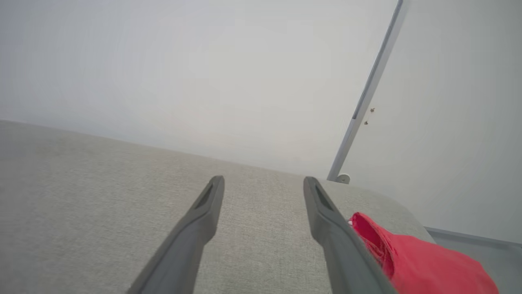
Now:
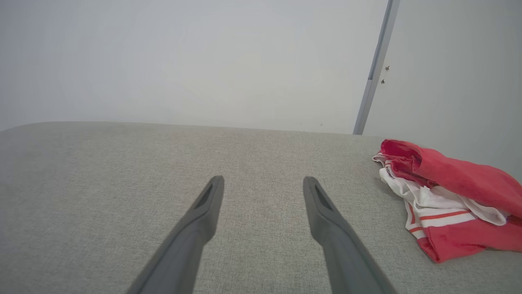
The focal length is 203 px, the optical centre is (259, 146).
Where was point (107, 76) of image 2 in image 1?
[63, 74]
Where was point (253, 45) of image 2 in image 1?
[232, 66]
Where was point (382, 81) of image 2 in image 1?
[366, 123]
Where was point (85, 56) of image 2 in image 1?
[40, 49]
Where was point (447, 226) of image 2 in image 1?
out of view
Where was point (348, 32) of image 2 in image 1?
[337, 69]
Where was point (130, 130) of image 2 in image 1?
[69, 150]
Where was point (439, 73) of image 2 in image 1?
[424, 122]
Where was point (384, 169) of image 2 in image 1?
hidden
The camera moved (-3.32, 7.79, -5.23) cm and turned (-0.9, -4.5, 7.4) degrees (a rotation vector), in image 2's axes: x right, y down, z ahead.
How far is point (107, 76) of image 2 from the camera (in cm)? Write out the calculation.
Match in image 1: (63, 74)
Lens distortion: too large to triangulate
Depth by eye ≈ 58.4 cm
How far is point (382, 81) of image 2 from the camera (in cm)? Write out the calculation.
Match in image 1: (366, 123)
Lens distortion: small
Corrected for the turn = (366, 123) rotated by (0.9, 4.5, -7.4) degrees = (383, 103)
Disparity in y = 103 − 81 = 22 px
Pixels from centre = 103 − 146 = -43 px
Depth = (focal length × move down − pixels from centre × move ahead) / disparity = (203 × 7.79 − (-43) × (-5.23)) / 22 = (1581.37 − 224.89) / 22 = 1356.48 / 22 = 61.7 cm
